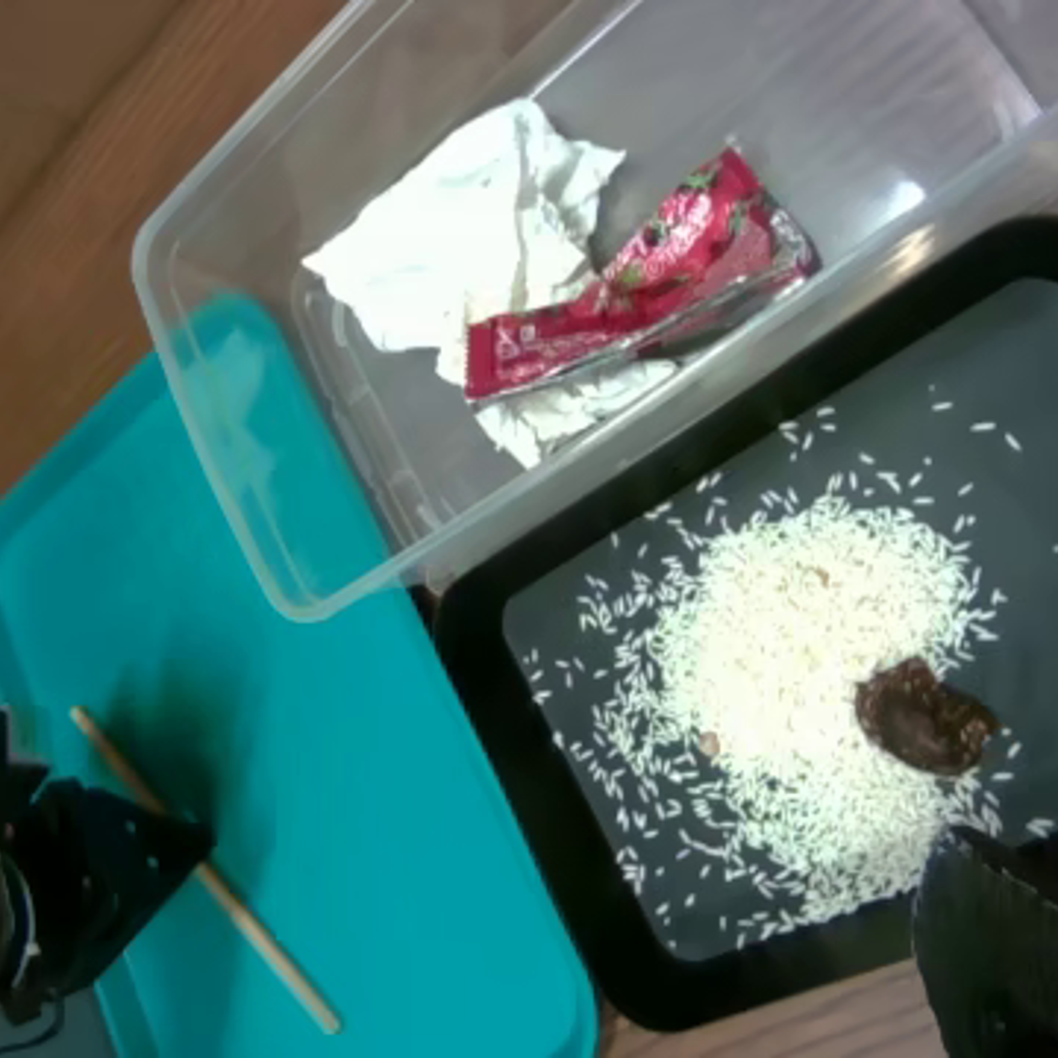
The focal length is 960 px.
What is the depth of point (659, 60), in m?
0.38
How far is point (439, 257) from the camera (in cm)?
41.0
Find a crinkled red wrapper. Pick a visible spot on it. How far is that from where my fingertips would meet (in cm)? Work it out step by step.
Where the fingertips would meet: at (454, 875), depth: about 9.5 cm
Crinkled red wrapper: at (721, 245), depth: about 35.0 cm
Forward = object depth - fingertip depth = 35.0 - 9.5 = 25.5 cm
Right of the fingertips: about 9.8 cm
Down from the fingertips: about -13.8 cm
Distance = sqrt(forward^2 + right^2 + down^2) = sqrt(25.5^2 + 9.8^2 + (-13.8)^2) = 30.6 cm
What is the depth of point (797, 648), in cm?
35.2
